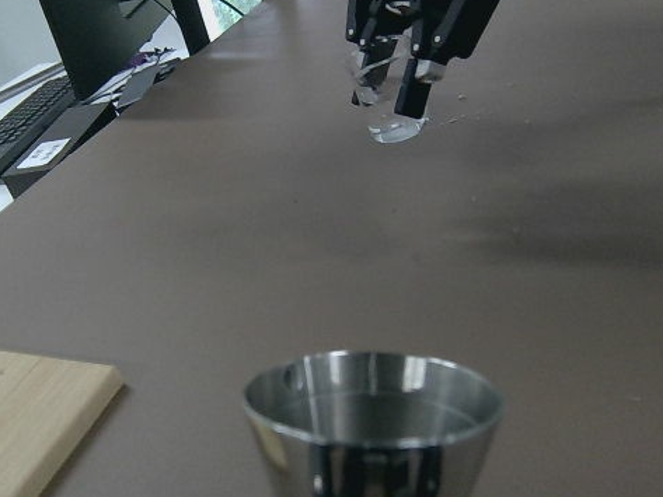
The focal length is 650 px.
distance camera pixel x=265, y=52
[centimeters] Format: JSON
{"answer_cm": 99.0}
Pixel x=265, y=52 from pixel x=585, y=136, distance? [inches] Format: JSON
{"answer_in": 21.6}
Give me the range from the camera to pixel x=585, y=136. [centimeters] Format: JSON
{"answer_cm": 59.3}
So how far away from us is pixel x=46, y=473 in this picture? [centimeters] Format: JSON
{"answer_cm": 37.4}
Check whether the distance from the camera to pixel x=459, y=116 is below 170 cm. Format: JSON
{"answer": true}
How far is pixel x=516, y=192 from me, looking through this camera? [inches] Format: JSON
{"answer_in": 21.2}
